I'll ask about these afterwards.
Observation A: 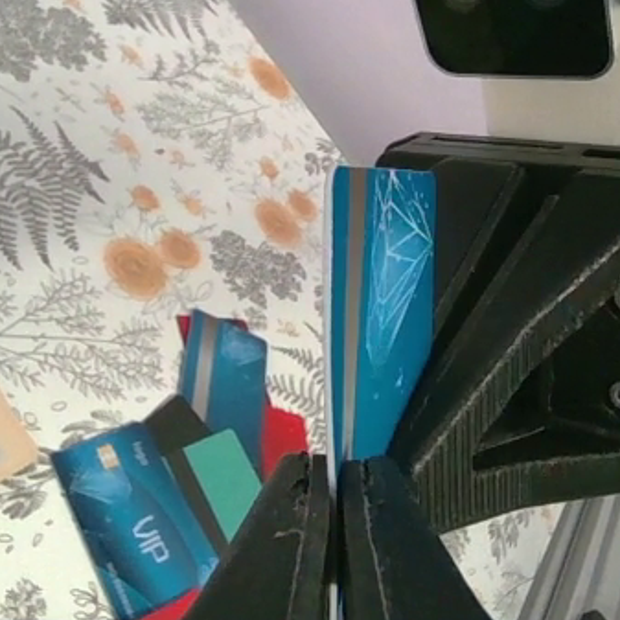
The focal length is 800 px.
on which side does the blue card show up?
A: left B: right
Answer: A: left
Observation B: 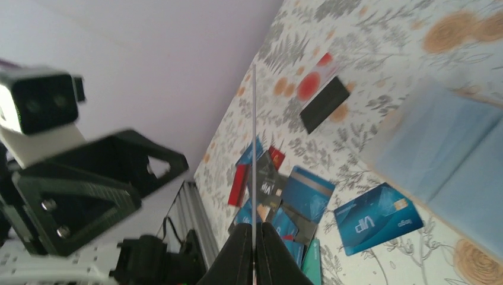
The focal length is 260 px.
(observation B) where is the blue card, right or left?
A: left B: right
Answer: B: right
